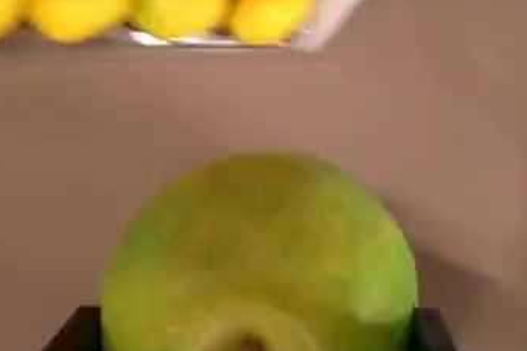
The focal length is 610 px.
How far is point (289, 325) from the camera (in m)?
0.119
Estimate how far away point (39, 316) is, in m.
0.508
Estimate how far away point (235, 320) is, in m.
0.120
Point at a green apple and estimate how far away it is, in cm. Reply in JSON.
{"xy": [258, 314], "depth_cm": 11.9}
